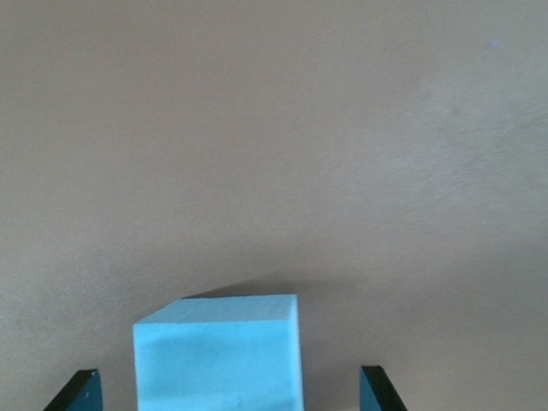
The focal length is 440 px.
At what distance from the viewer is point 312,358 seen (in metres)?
0.212

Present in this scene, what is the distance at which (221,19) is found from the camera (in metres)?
0.223

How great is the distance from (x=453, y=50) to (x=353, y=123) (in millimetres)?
58

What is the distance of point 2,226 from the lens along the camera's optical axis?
0.228 meters

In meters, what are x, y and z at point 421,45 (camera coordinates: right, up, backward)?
(0.071, 0.077, -0.215)

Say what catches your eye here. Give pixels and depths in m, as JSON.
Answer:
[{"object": "loose light blue block", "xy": [220, 389], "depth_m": 0.155}]

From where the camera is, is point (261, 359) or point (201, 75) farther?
point (201, 75)

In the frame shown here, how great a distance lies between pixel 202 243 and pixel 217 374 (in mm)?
77

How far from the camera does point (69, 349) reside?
22.2 centimetres

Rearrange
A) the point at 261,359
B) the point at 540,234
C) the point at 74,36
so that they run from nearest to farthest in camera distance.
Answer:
the point at 261,359
the point at 540,234
the point at 74,36

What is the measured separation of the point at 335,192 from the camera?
215mm

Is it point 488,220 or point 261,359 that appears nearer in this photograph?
point 261,359

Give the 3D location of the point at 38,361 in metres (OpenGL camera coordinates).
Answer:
(-0.124, -0.082, -0.223)

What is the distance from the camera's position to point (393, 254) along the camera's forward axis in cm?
21.1

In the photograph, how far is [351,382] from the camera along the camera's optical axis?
210mm

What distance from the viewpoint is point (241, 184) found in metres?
0.219

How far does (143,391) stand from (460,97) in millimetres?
189

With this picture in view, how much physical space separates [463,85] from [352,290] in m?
0.111
